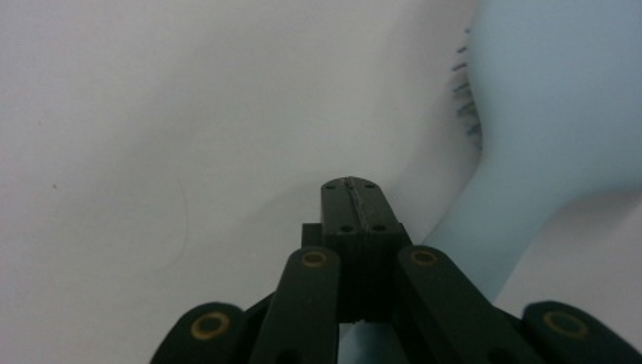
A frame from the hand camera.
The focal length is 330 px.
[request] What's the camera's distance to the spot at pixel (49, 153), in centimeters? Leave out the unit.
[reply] 12.4
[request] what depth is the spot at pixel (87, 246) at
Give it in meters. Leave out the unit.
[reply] 0.117
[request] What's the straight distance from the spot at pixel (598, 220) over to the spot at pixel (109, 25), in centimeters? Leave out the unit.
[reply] 19.7
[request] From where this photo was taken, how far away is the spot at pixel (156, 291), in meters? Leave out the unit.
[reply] 0.112
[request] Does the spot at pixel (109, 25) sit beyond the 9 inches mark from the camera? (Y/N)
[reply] N.
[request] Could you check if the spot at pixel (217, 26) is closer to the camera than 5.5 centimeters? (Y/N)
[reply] N.
